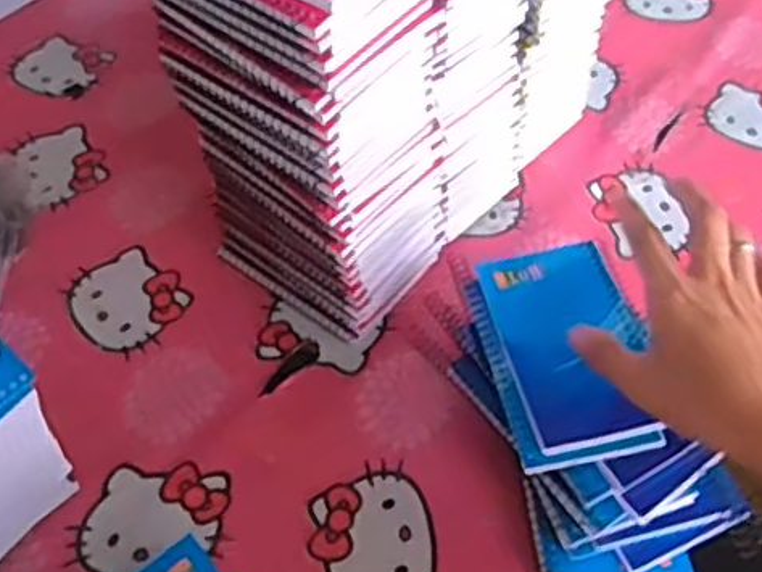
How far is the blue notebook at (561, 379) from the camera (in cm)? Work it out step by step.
Edge pixels: (546, 250), (592, 460)
Actual size ≈ 12.8 cm
Size in the image = √((592 − 546)² + (460 − 250)²) = 215 px
Focal length ≈ 930 px
Depth = focal length × actual size / size in the image = 930 × 12.8 / 215 = 55.4 cm
